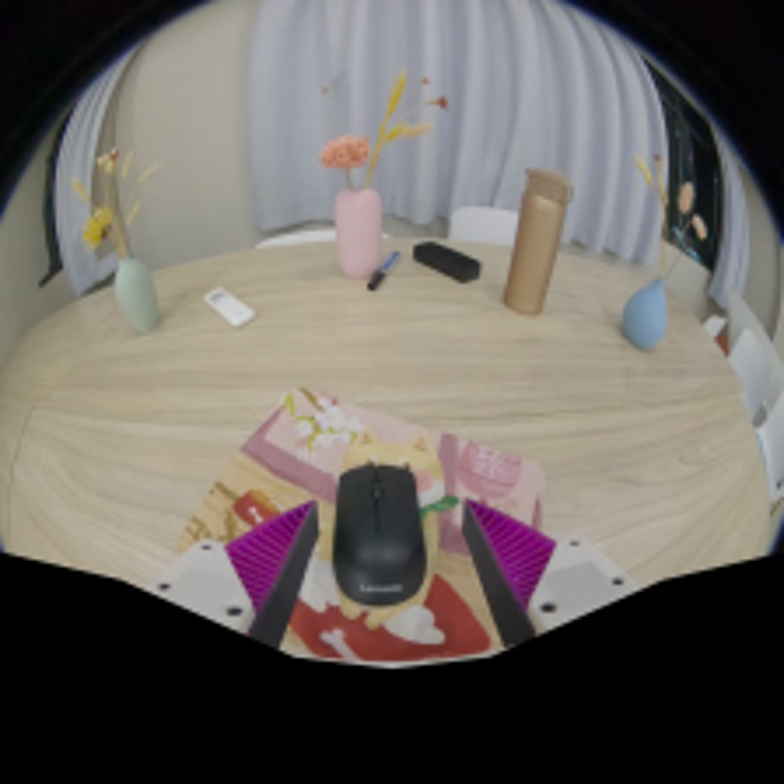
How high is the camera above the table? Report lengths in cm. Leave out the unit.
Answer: 22.2
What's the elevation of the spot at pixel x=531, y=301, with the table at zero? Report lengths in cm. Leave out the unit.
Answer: 2.6
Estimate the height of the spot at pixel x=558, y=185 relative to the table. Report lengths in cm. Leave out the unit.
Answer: 20.5
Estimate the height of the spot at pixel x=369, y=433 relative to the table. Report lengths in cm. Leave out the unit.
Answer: 0.0
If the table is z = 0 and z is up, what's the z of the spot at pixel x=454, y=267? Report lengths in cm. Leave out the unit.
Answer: 2.2
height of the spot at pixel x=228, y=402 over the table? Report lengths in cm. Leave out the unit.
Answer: 0.0
